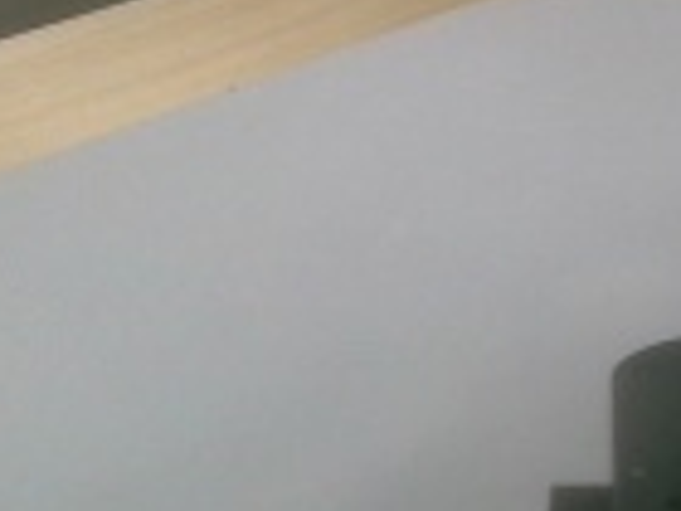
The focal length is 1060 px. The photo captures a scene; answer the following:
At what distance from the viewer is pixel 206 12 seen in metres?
0.381

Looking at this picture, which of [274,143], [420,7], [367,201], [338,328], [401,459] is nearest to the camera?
[401,459]

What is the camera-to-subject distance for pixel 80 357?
0.231 metres

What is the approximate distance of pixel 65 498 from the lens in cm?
20.4

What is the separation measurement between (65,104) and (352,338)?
0.156m

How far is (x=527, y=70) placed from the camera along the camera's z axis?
0.297 m

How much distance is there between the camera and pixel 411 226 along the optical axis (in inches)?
9.92

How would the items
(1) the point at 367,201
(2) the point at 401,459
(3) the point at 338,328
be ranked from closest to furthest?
(2) the point at 401,459
(3) the point at 338,328
(1) the point at 367,201

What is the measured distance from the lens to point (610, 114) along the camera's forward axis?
0.278 meters

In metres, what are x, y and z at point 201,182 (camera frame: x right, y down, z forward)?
(-0.031, -0.017, 0.272)

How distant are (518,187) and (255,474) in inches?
3.94

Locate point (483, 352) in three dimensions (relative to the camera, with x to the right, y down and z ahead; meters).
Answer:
(0.030, 0.020, 0.219)

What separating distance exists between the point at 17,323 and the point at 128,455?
4.7cm

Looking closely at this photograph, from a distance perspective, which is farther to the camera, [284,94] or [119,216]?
[284,94]

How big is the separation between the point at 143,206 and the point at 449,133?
7.6cm

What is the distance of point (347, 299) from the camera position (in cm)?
23.6

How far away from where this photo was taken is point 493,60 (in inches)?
11.93

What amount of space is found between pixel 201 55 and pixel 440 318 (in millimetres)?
166

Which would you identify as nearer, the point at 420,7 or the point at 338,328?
the point at 338,328

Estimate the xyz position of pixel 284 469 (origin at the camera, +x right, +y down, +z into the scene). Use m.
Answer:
(-0.010, 0.040, 0.203)

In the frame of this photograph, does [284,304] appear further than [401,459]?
Yes

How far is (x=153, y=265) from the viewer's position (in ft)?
0.824
